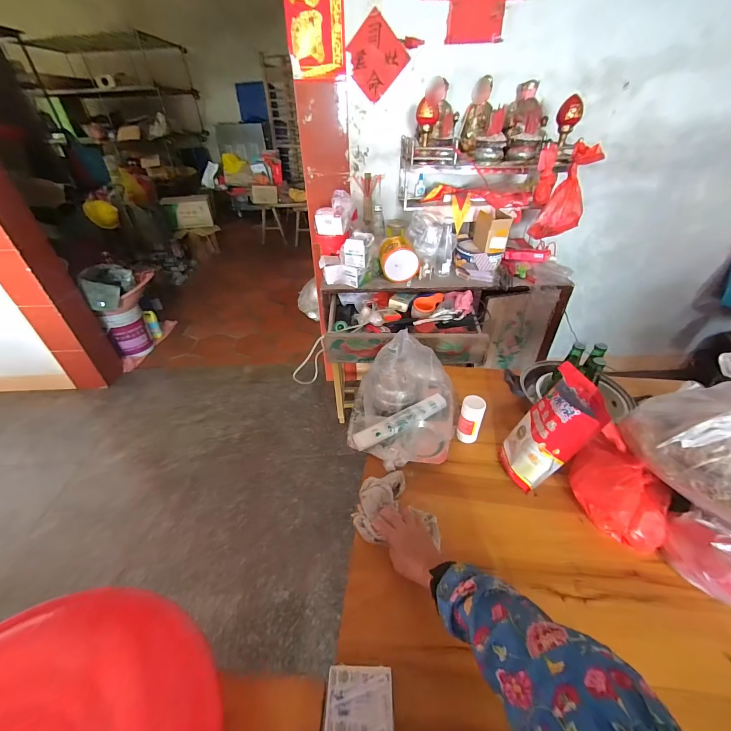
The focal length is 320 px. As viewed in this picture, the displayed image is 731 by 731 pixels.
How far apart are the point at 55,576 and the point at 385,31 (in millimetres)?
2229

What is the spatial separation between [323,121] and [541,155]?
2.747 ft

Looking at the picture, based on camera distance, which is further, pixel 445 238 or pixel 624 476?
pixel 445 238

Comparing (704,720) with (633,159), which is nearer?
(704,720)

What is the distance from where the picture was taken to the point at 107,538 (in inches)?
49.24

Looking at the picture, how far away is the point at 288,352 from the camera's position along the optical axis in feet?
8.928

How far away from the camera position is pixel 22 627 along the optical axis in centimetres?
35.0

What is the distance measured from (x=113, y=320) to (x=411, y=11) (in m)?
2.326

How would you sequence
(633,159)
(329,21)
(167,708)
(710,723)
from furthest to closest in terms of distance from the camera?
(633,159) → (329,21) → (710,723) → (167,708)

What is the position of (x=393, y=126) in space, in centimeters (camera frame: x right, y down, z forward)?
(11.4, -96.5, 130.4)

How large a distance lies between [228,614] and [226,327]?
74.25 inches

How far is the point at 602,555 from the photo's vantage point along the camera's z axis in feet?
2.008

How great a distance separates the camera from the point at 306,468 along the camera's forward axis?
1632mm

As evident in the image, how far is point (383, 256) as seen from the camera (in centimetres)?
118.2

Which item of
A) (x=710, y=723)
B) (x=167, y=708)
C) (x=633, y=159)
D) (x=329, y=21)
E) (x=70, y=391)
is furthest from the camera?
(x=70, y=391)

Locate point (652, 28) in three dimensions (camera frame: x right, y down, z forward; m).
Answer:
(0.977, -1.149, 1.100)

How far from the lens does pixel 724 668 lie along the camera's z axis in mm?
486

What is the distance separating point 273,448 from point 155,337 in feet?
5.087

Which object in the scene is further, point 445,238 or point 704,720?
point 445,238

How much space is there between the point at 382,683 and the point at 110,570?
1282 millimetres

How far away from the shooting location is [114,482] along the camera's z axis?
1333 mm

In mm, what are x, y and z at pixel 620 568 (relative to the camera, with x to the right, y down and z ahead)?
(468, 373, 594)

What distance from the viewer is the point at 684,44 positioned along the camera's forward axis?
1.129 m
